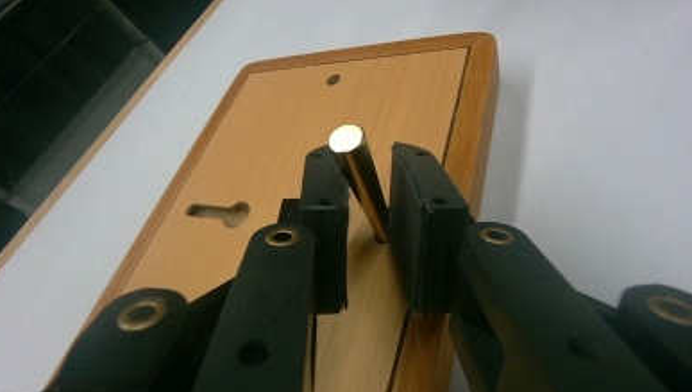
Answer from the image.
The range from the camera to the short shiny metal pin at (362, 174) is 0.090 metres.
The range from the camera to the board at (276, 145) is 0.154 metres.
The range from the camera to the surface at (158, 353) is 0.052 metres.
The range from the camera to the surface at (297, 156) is 0.144 metres.
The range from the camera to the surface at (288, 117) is 0.163 metres.
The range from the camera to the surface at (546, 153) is 0.128 metres.
